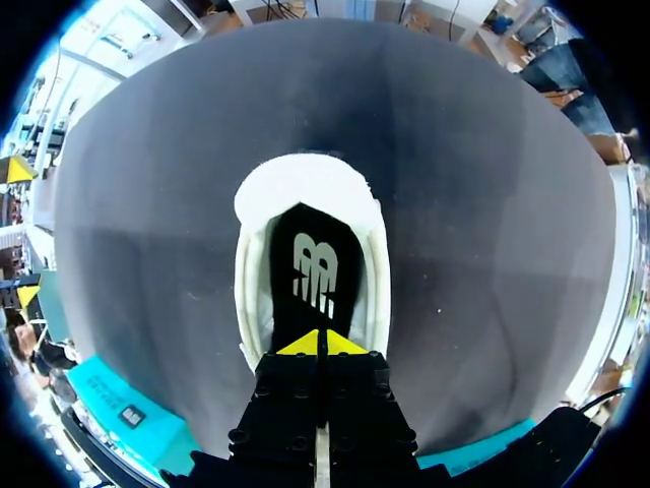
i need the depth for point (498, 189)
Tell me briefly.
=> The depth of point (498, 189) is 16.2 cm.
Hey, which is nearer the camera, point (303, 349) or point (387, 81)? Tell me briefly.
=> Between point (303, 349) and point (387, 81), the lens is nearest to point (303, 349).
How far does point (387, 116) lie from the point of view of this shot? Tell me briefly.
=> Looking through the camera, point (387, 116) is about 16.5 cm away.
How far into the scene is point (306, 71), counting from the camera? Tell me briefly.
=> In camera coordinates, point (306, 71) has a depth of 16.3 cm.
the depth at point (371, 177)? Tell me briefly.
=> Point (371, 177) sits 17.3 cm from the camera.
